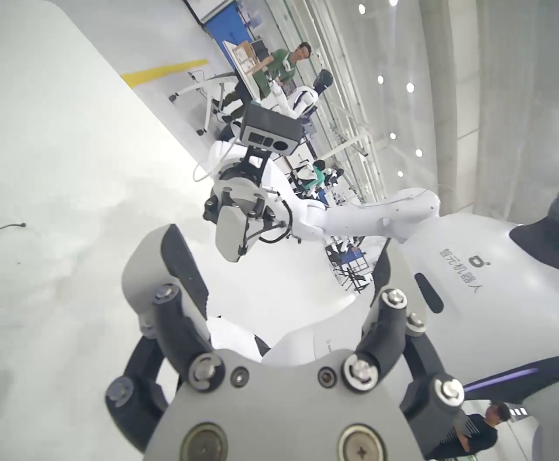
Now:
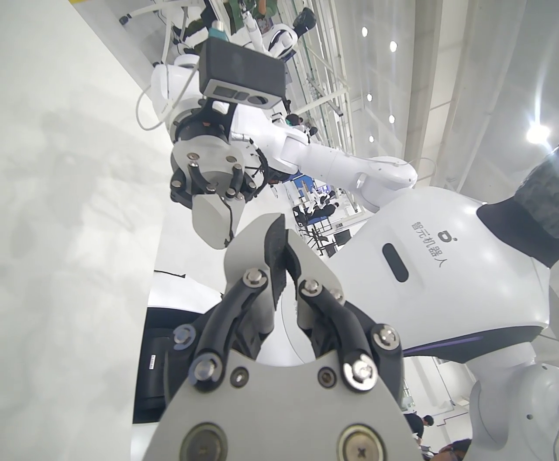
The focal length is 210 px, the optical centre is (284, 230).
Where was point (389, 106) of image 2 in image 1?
[415, 141]
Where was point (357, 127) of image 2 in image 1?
[384, 164]
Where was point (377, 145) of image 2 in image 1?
[407, 179]
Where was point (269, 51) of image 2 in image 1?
[293, 110]
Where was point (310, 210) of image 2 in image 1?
[343, 249]
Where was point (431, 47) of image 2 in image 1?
[448, 82]
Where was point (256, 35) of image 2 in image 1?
[282, 98]
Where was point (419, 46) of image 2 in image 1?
[437, 83]
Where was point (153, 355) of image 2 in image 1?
hidden
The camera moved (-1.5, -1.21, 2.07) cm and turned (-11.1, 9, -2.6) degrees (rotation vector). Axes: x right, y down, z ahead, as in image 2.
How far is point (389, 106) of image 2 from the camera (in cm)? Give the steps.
Same point in image 1: (415, 141)
Lens distortion: small
Corrected for the turn = (415, 141) rotated by (11.1, -9, 2.6) degrees = (388, 104)
Disparity in y = 104 − 106 = -2 px, too small to triangulate
Depth ≈ 495.6 cm
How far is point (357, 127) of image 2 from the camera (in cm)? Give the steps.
Same point in image 1: (384, 164)
Lens distortion: small
Corrected for the turn = (384, 164) rotated by (11.1, -9, 2.6) degrees = (356, 126)
Disparity in x = 356 − 357 = -1 px, too small to triangulate
Depth ≈ 604.9 cm
